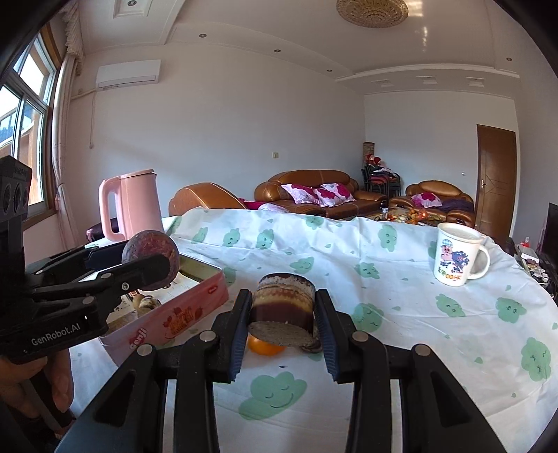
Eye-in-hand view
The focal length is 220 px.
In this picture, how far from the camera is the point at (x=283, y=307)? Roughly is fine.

About 0.1 meters

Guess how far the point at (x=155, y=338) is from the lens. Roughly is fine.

About 0.2 meters

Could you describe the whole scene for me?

A table covered with a white cloth patterned with green leaf shapes fills the foreground, holding a white mug, a pink pitcher, a pink box and some round objects, with black gripper fingers reaching in. Behind it is a bright living room with brown sofas, patterned cushions and a wooden door. A large window lets in light on the left, and an air conditioner hangs high on the wall.

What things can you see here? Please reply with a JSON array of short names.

["table with leaf-patterned tablecloth", "white mug", "pink pitcher", "pink box", "dark brown round object", "orange round object", "black gripper", "brown sofa", "pink and white cushions", "brown armchair", "wooden door", "window", "curtain", "air conditioner", "ceiling light"]

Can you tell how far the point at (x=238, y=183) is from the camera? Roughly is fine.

About 2.8 meters

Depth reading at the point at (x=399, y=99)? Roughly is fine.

About 3.3 meters

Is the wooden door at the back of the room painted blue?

No, it's brown.

